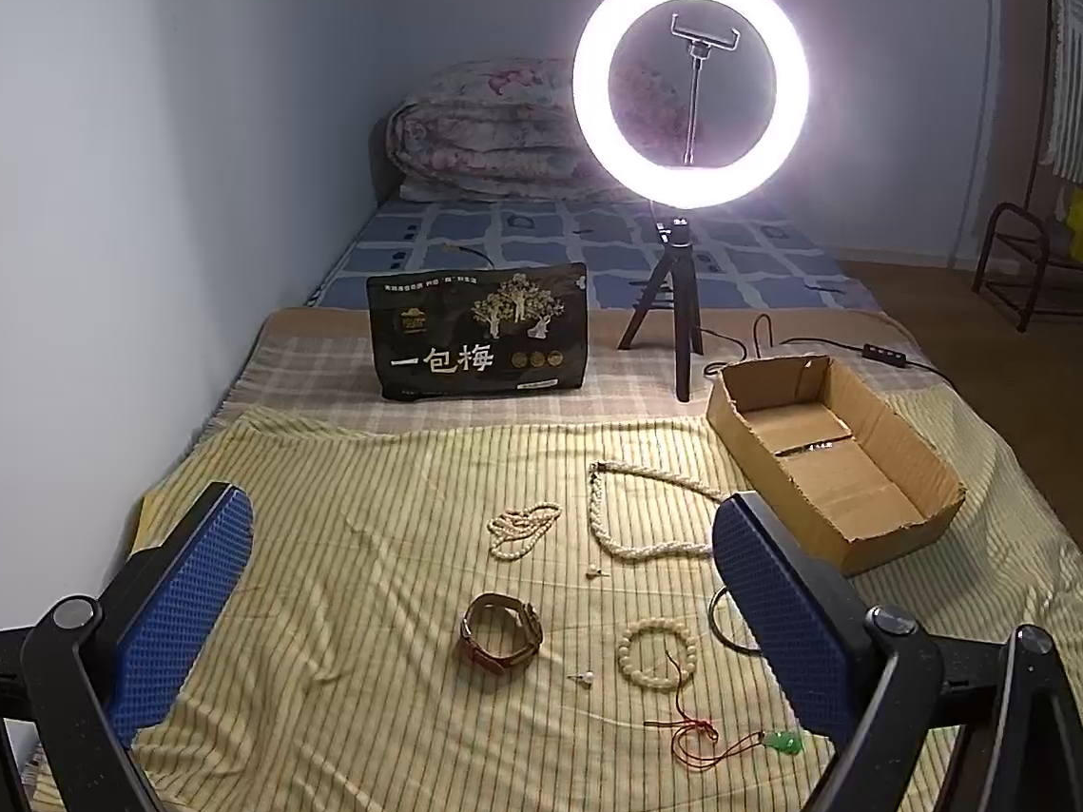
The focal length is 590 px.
The estimated distance from the black printed bag at x=480, y=346 to the yellow striped bedspread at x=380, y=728 is 40.9 centimeters.
Along the camera's viewing axis, the black printed bag is 63.9 centimeters out.
In real life, the black printed bag is about 23.6 centimeters long.
The estimated width of the black printed bag is 14.4 centimeters.
Seen from the camera, the yellow striped bedspread lies at a depth of 32.1 centimeters.
